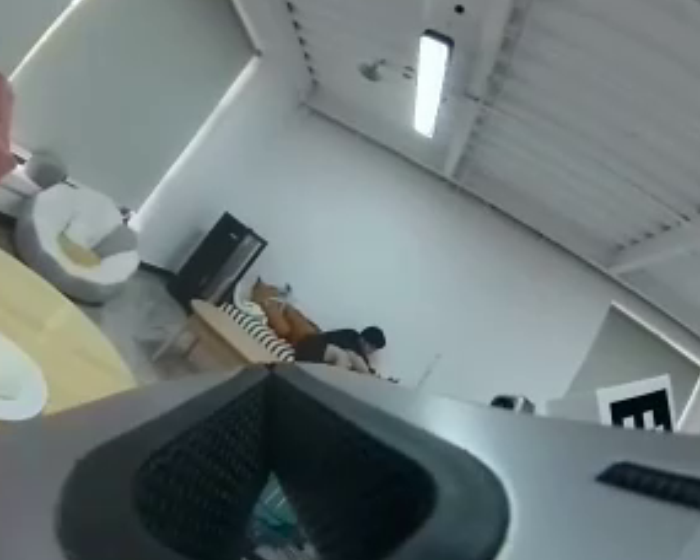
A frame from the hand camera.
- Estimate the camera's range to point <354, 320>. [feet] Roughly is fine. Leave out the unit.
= 12
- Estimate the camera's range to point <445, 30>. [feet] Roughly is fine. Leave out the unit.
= 7
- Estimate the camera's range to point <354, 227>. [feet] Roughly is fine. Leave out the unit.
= 12
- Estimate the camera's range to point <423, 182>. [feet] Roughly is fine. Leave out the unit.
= 12
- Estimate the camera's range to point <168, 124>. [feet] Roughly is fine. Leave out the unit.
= 9
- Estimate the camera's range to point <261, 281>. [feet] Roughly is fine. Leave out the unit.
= 12
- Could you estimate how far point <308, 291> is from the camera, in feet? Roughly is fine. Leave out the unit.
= 12
